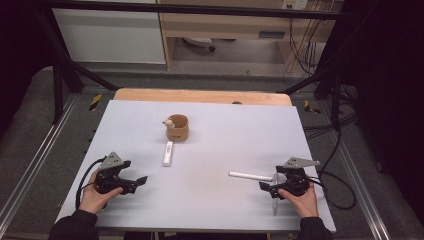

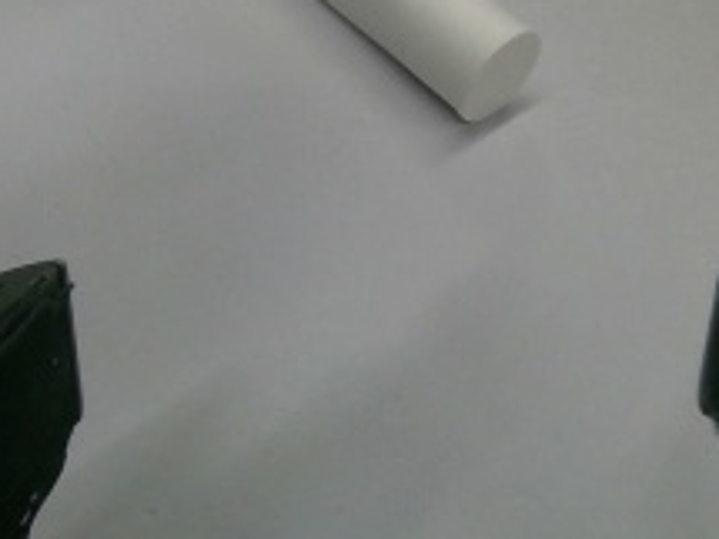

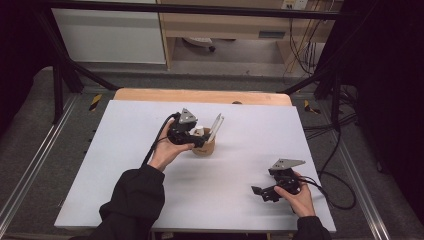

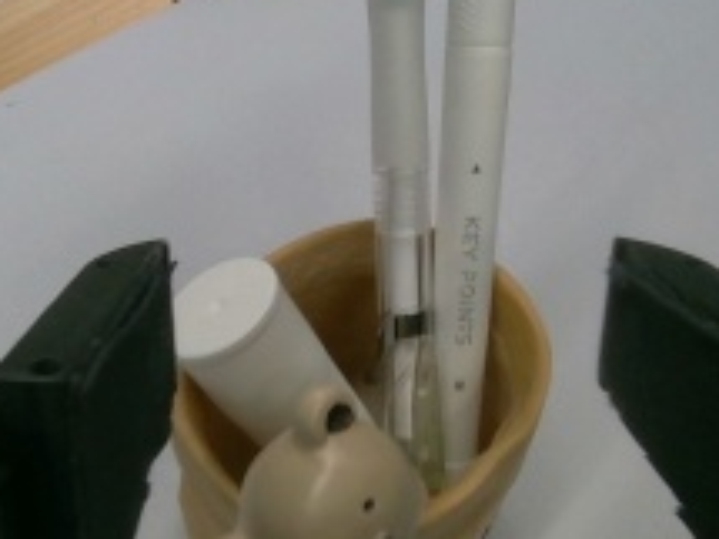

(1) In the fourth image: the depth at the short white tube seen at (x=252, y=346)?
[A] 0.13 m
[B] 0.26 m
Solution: A
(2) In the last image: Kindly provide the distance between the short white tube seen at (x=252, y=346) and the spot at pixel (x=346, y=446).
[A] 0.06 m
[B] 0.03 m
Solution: B
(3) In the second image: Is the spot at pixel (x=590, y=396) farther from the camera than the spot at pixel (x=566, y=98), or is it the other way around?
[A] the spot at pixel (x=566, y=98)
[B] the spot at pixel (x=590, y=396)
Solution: A
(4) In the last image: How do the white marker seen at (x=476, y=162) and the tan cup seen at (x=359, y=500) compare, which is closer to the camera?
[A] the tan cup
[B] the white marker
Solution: A
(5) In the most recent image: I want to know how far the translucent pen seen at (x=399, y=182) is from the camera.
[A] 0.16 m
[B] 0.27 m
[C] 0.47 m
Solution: A
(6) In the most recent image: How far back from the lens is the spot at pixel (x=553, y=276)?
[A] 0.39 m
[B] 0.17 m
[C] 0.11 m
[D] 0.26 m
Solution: D
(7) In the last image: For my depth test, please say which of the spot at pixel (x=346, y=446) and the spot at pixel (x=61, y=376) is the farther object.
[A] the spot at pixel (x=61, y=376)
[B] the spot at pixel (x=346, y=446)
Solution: B
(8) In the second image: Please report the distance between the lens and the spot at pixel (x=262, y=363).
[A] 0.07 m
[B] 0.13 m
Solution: B
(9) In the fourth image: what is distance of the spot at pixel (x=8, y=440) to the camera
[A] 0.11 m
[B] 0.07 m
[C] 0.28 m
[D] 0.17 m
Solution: B
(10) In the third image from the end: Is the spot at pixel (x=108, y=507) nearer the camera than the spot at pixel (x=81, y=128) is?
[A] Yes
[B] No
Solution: A
